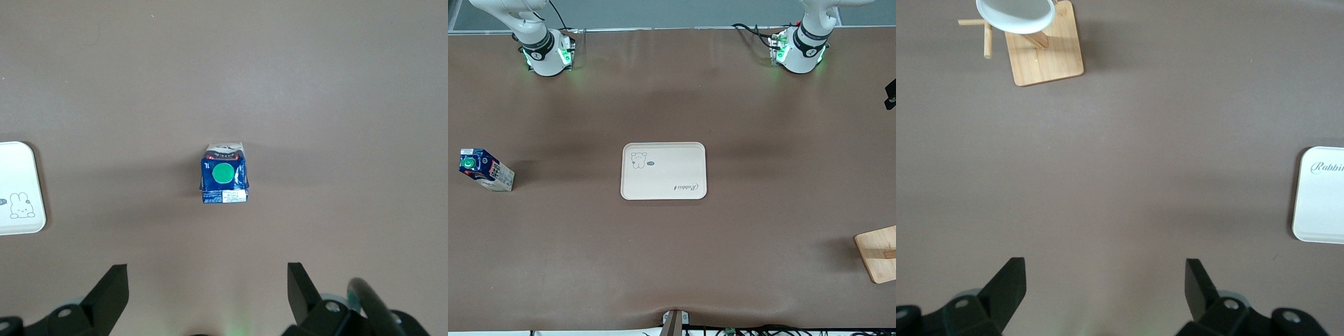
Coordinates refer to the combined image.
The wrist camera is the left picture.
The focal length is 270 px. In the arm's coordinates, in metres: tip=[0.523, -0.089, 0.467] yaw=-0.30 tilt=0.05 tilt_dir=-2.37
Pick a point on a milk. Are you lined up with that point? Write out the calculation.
Milk: pixel (224, 174)
Going straight down, the gripper lands at: (221, 179)
Offset right in the image ≈ 0.005 m
Offset up in the image ≈ 0.009 m
Image right, in the arm's axes = (cos(yaw), sin(yaw)) = (cos(-0.30), sin(-0.30)) = (0.955, -0.296)
Image up, in the arm's axes = (-sin(yaw), cos(yaw)) = (0.296, 0.955)
Move = offset right × image right + offset up × image up = 0.005 × (0.955, -0.296) + 0.009 × (0.296, 0.955) = (0.007, 0.007) m
New position = tip + move = (0.523, -0.089) + (0.007, 0.007) = (0.530, -0.082) m
Distance to move = √(0.007² + 0.007²) = 0.010 m
Lined up (within 0.02 m)? 0.010 < 0.02, so yes
